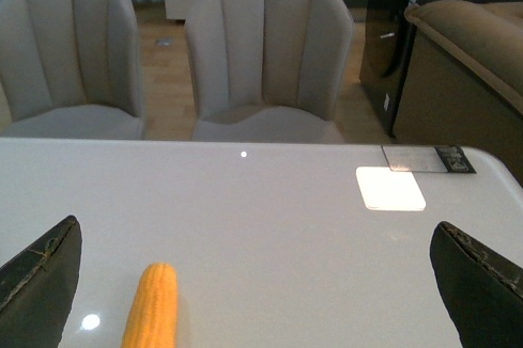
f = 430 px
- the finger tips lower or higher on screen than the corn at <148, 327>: higher
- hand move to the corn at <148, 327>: left: 0.08 meters, down: 0.27 meters and forward: 0.17 meters
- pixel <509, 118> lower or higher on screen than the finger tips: higher
